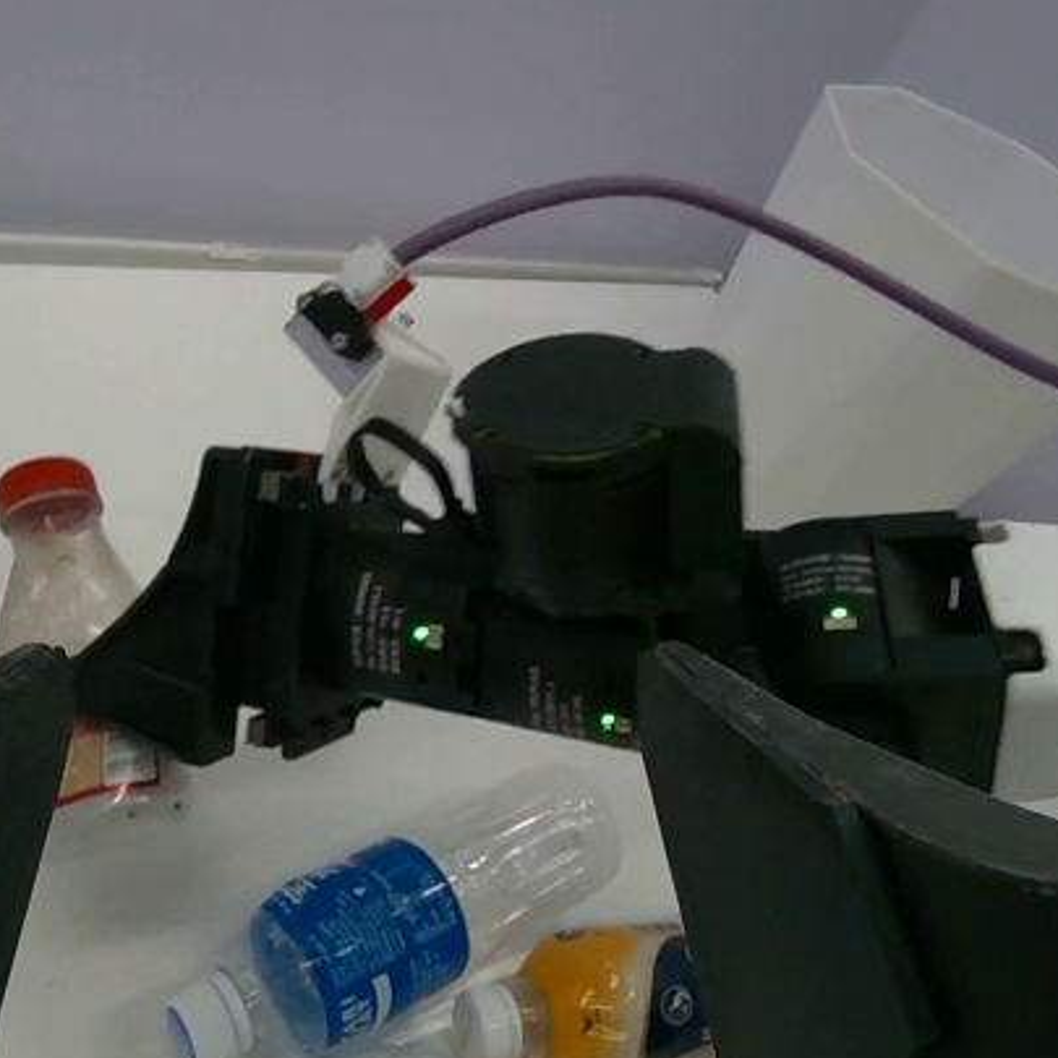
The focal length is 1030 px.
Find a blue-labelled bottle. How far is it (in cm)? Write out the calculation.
Location: (367, 936)
Opposite edges: (356, 854), (427, 997)
Size in pixels = √((427 - 356)² + (997 - 854)²) = 160 px
True size ≈ 6.1 cm
Depth = focal length × true size / size in pixels = 1030 × 6.1 / 160 = 39.3 cm
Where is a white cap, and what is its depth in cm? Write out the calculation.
Location: (210, 1022)
Opposite edges: (173, 1036), (245, 1006)
Size in pixels = √((245 - 173)² + (1036 - 1006)²) = 78 px
True size ≈ 2.8 cm
Depth = focal length × true size / size in pixels = 1030 × 2.8 / 78 = 37.0 cm
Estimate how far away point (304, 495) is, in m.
0.308
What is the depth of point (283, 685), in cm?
31.4
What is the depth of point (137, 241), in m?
0.737
